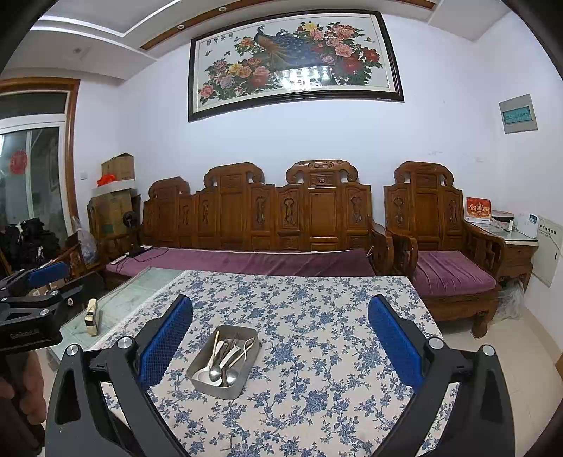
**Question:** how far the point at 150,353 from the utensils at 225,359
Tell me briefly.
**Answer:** approx 0.47 m

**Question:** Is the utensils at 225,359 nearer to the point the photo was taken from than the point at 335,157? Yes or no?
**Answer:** Yes.

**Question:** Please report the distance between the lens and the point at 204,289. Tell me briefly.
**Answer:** Maybe 0.87 m.

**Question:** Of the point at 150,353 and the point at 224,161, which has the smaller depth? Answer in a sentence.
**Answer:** It's the point at 150,353.

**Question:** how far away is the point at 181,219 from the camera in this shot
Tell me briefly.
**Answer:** Roughly 1.79 m.

